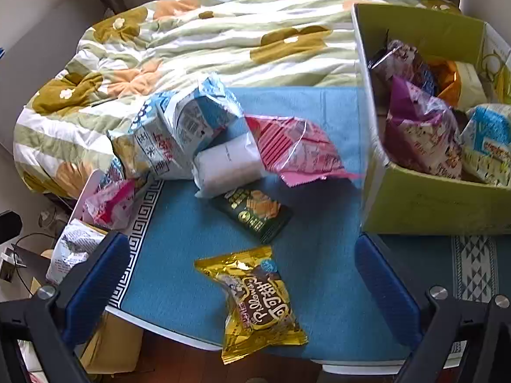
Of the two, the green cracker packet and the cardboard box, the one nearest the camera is the cardboard box.
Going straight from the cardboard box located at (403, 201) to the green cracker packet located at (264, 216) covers fifteen centimetres.
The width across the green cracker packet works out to five centimetres.
